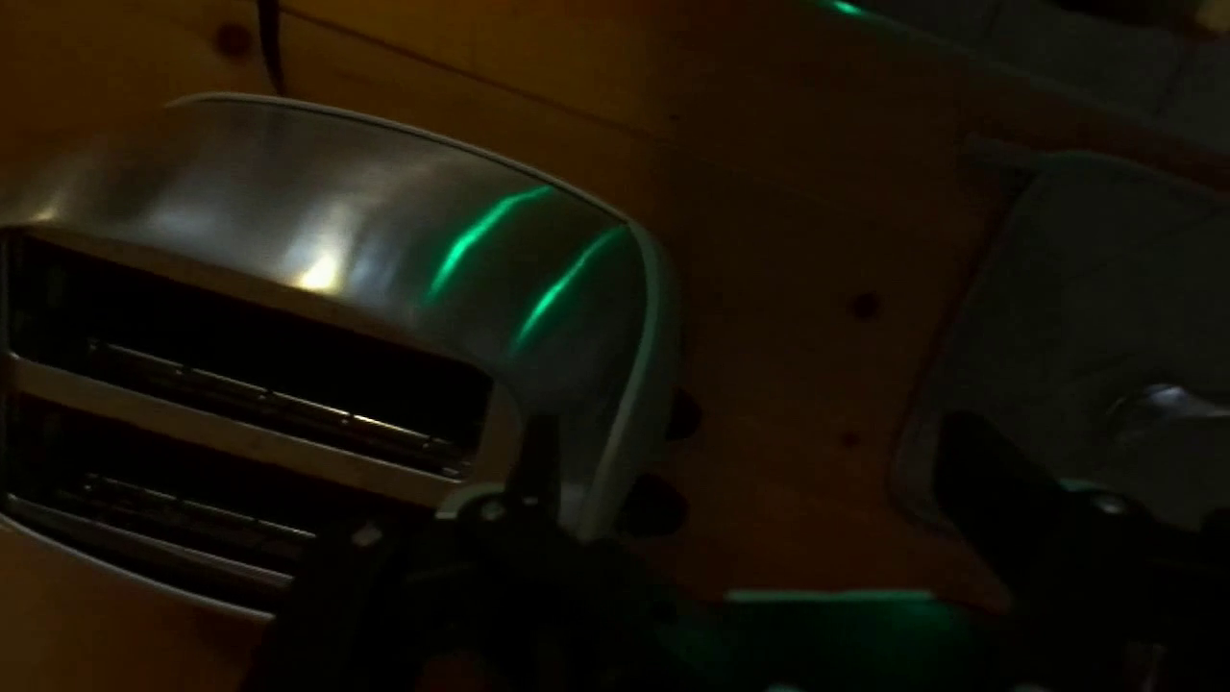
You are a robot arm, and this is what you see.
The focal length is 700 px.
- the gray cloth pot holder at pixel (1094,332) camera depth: 36.3 centimeters
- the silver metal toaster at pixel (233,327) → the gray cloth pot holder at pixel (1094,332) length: 39.2 centimeters
